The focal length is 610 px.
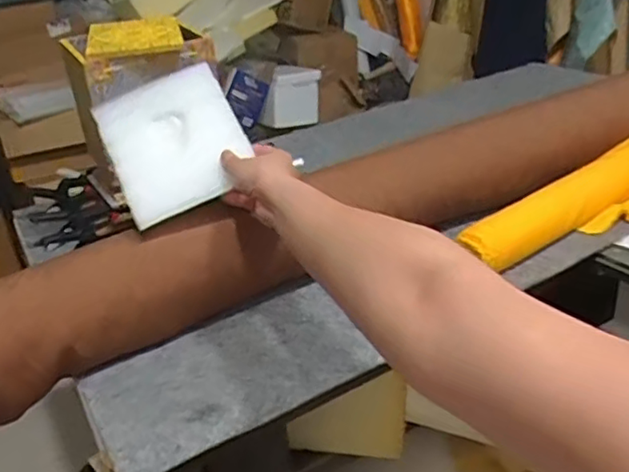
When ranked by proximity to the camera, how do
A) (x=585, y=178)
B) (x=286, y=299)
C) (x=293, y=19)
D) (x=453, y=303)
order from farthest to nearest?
(x=293, y=19) > (x=585, y=178) > (x=286, y=299) > (x=453, y=303)

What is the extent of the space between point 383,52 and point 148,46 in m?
1.851

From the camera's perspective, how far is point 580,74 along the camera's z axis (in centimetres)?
145.1

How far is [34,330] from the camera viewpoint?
0.608m

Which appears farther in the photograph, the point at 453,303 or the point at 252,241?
the point at 252,241

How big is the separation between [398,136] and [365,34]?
143.0cm

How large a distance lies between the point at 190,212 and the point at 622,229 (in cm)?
55.3

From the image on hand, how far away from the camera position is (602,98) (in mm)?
1011

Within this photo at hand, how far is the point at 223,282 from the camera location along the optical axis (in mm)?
678

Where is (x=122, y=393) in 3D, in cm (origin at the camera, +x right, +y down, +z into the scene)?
(-19.5, 15.9, 62.2)

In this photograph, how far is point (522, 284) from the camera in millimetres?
736

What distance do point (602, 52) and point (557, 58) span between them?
0.165m

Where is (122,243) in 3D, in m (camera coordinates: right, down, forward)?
(-0.207, 0.008, 0.659)

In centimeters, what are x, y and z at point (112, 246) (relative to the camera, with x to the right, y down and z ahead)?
(-21.6, 1.1, 65.6)

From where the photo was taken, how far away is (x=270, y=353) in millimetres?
661

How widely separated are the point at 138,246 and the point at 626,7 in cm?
163.5

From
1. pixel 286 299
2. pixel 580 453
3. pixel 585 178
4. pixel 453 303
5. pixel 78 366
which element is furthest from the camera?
pixel 585 178

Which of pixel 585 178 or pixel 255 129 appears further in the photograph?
pixel 255 129

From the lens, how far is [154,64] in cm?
83.6

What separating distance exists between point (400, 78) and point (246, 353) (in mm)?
2044

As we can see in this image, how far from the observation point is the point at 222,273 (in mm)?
677

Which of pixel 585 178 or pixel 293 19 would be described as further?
pixel 293 19

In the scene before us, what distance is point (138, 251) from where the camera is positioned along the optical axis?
0.651 metres
